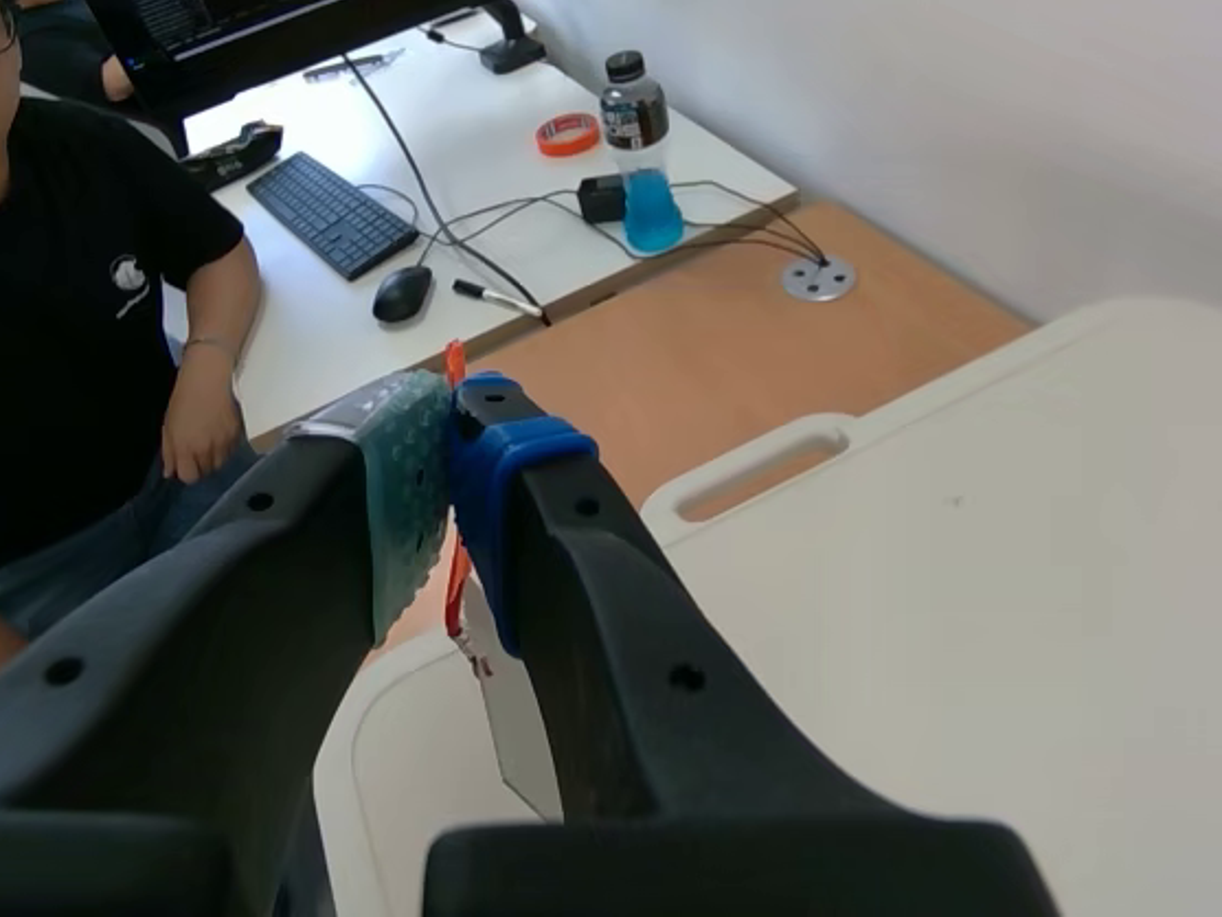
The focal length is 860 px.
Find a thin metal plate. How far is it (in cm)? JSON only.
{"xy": [810, 281], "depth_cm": 90.6}
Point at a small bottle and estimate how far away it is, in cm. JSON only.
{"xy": [635, 104], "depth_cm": 88.2}
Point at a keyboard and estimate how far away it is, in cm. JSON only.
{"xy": [341, 224], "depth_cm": 120.5}
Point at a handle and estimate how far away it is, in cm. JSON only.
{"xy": [830, 428], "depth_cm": 48.6}
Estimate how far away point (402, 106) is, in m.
1.477
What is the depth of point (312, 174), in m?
1.339
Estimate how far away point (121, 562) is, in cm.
106.5
